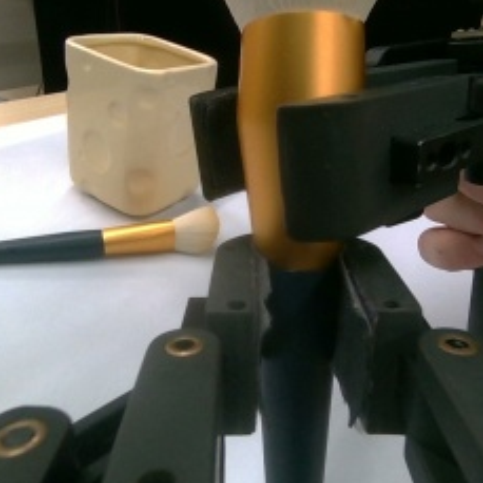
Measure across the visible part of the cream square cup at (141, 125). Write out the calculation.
True size ≈ 13.7 cm
Endpoints: (141, 34), (141, 214)
Size in the image = 214 − 34 = 180 px
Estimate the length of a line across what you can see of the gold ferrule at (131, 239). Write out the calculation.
True size ≈ 4.3 cm
Endpoints: (104, 241), (174, 236)
Size in the image = √((174 − 104)² + (241 − 236)²) = 70 px
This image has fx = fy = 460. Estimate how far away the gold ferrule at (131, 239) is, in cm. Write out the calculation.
Depth = focal length × true size ÷ size in the image = 460 × 4.3 ÷ 70 = 28.3 cm
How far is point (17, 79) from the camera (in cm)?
155.5
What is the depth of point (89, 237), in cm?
28.2
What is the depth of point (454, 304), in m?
0.324
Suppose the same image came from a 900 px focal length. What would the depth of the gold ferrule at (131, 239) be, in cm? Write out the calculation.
Depth = focal length × true size ÷ size in the image = 900 × 4.3 ÷ 70 = 55.3 cm
